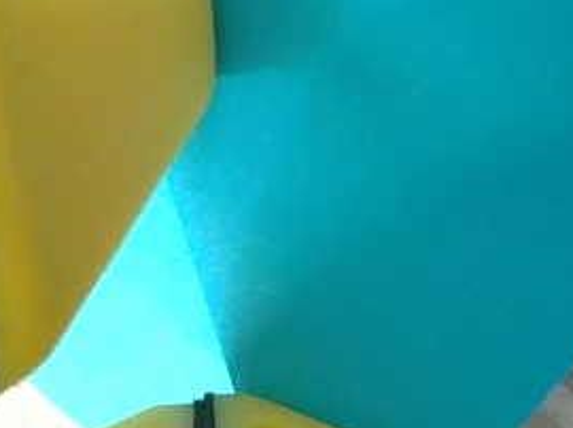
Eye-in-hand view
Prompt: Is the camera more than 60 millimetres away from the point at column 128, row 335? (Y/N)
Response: Y

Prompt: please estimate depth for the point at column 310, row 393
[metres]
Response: About 0.099 metres from the camera.

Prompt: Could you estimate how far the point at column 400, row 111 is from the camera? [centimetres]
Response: Somewhere near 8.1 centimetres.

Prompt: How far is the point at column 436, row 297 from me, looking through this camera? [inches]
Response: I'd say 3.4 inches.

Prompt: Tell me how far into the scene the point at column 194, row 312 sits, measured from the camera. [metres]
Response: Around 0.105 metres.

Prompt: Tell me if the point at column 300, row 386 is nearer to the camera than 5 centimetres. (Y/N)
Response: N

